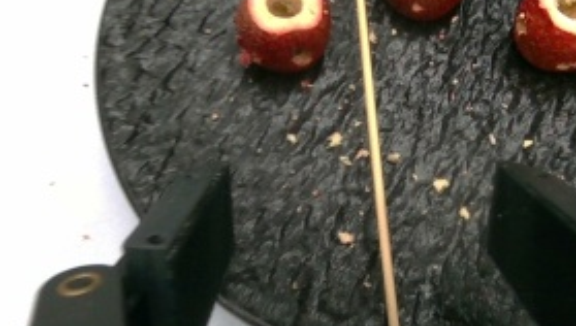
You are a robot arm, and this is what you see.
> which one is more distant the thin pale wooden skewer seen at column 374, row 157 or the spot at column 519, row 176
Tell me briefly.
The thin pale wooden skewer seen at column 374, row 157, by depth.
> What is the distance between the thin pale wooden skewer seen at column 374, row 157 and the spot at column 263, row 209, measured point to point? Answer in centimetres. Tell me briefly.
Estimated: 4 cm.
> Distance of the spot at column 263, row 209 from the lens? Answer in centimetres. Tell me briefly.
Approximately 13 cm.
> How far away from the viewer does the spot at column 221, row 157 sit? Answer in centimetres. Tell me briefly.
I'd estimate 14 cm.
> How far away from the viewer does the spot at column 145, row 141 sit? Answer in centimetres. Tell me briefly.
Roughly 14 cm from the viewpoint.
